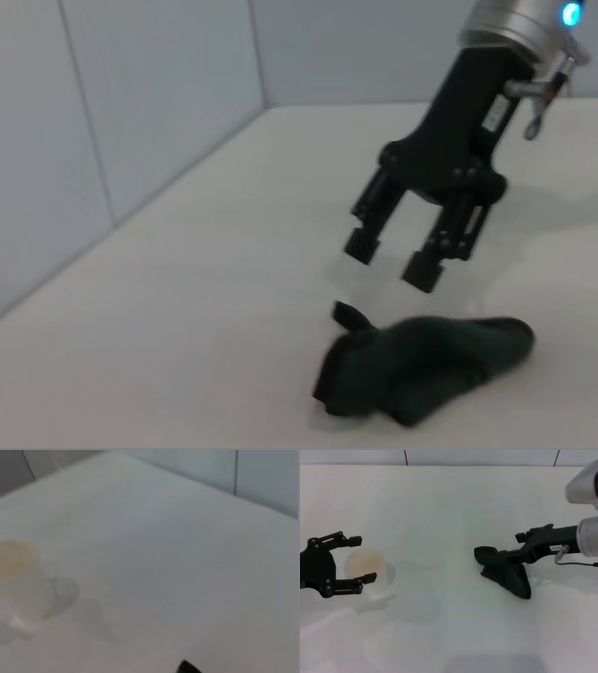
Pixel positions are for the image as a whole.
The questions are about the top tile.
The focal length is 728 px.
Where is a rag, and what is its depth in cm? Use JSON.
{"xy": [426, 364], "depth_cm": 41.5}
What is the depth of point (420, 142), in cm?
43.6
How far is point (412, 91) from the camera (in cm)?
94.0
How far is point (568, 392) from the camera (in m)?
0.421
